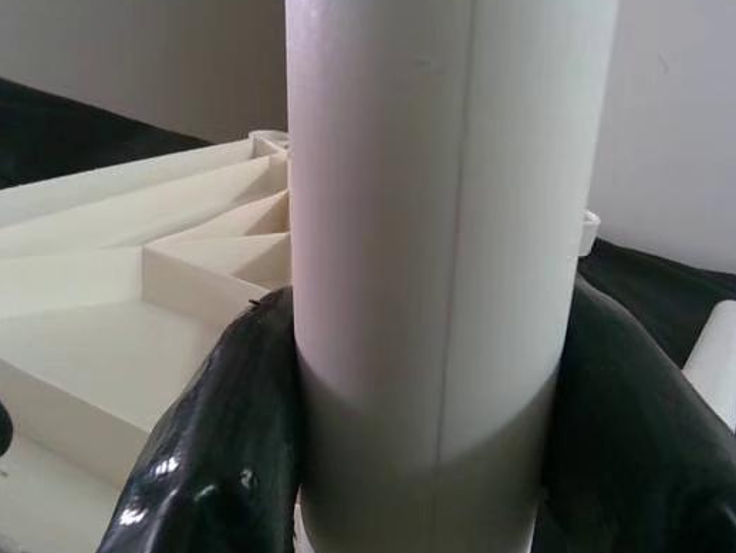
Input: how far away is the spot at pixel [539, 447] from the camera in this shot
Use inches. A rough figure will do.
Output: 3
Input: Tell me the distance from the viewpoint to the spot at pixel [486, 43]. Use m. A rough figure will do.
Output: 0.05
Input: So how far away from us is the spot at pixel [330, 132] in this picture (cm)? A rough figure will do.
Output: 6
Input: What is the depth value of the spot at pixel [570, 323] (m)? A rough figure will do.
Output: 0.07
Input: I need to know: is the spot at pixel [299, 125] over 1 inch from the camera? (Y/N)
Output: Y.
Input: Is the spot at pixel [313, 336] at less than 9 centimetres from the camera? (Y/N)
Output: Y.
